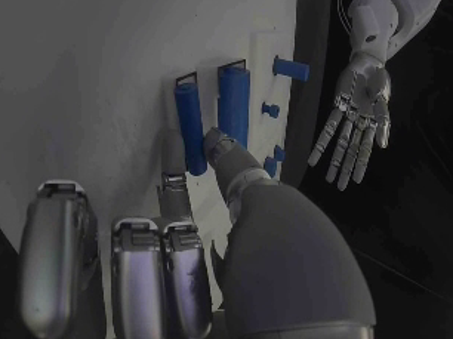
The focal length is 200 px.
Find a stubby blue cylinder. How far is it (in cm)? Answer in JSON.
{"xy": [233, 105], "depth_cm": 14.7}
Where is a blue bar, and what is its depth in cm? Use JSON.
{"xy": [298, 71], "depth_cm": 21.3}
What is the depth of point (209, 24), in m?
0.14
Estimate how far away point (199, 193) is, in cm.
19.6
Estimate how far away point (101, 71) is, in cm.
9.5
